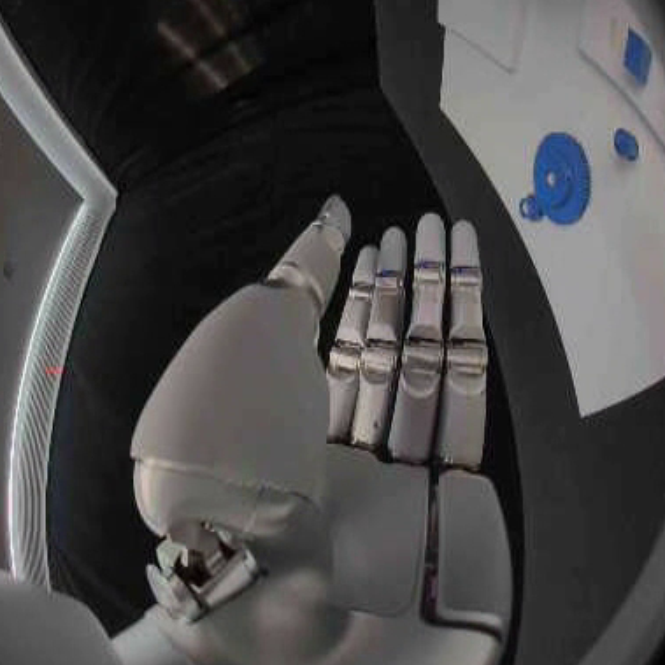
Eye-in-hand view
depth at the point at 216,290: 789 mm
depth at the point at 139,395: 776 mm
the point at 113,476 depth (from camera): 715 mm
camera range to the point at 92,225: 1067 mm
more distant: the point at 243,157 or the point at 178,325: the point at 243,157
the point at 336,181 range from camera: 772 mm
